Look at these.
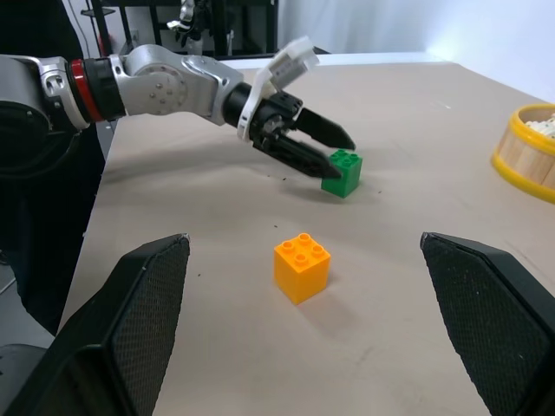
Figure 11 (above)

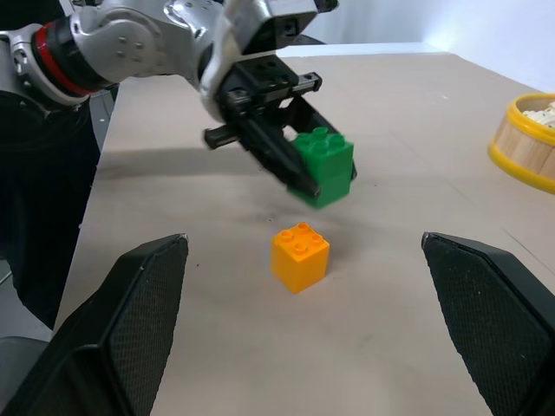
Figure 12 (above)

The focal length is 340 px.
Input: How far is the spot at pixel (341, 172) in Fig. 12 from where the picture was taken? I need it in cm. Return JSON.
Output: {"value_cm": 24.1}
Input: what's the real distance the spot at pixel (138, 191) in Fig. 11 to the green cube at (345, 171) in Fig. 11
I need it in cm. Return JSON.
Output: {"value_cm": 22.2}
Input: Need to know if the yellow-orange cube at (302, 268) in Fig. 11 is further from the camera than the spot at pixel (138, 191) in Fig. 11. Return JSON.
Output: {"value": false}
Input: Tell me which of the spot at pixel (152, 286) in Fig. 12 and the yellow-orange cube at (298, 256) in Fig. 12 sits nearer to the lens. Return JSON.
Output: {"value": "spot at pixel (152, 286) in Fig. 12"}
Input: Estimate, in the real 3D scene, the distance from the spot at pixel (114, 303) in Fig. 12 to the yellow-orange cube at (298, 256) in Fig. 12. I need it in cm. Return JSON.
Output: {"value_cm": 18.6}
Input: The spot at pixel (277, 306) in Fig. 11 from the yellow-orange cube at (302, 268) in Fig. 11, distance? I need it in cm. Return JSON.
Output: {"value_cm": 4.4}
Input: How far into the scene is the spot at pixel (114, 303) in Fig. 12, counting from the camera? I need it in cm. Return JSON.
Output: {"value_cm": 6.3}
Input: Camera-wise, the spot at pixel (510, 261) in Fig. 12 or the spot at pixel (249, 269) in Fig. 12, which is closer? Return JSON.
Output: {"value": "spot at pixel (510, 261) in Fig. 12"}
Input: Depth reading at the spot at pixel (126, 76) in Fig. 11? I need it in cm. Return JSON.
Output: {"value_cm": 31.9}
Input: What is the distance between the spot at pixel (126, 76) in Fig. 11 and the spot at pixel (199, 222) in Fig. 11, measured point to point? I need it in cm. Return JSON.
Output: {"value_cm": 15.2}
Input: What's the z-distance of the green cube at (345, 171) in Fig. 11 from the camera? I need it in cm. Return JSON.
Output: {"value_cm": 35.6}
